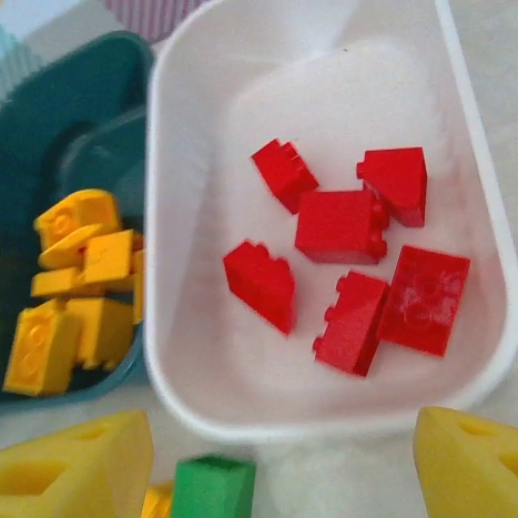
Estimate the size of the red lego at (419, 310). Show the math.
Actual size ≈ 4.6 cm
Opposite edges: (409, 346), (437, 251)
Size in pixels = √((437 - 409)² + (346 - 251)²) = 99 px
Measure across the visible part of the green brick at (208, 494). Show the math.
Actual size ≈ 4.2 cm
Opposite edges: (174, 491), (252, 500)
Size in pixels = √((252 - 174)² + (500 - 491)²) = 79 px
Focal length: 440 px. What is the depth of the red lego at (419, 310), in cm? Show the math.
Depth = focal length × actual size / size in pixels = 440 × 4.6 / 99 = 20.4 cm
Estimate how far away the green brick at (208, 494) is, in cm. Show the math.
Depth = focal length × actual size / size in pixels = 440 × 4.2 / 79 = 23.4 cm
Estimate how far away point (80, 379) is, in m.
0.275
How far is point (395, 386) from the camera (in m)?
0.221
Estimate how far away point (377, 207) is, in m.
0.219
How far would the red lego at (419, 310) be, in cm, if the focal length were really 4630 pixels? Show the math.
Depth = focal length × actual size / size in pixels = 4630 × 4.6 / 99 = 215.1 cm
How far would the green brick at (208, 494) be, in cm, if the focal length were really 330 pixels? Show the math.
Depth = focal length × actual size / size in pixels = 330 × 4.2 / 79 = 17.5 cm
